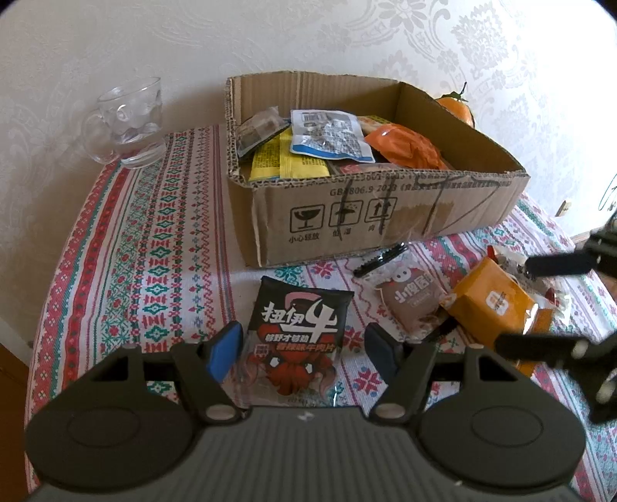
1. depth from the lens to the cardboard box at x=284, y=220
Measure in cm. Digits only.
16.3
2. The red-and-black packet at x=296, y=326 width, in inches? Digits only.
2.0
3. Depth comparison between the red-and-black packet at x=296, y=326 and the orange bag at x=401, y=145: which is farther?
orange bag
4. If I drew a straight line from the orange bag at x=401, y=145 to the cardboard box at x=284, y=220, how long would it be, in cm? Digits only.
17.7
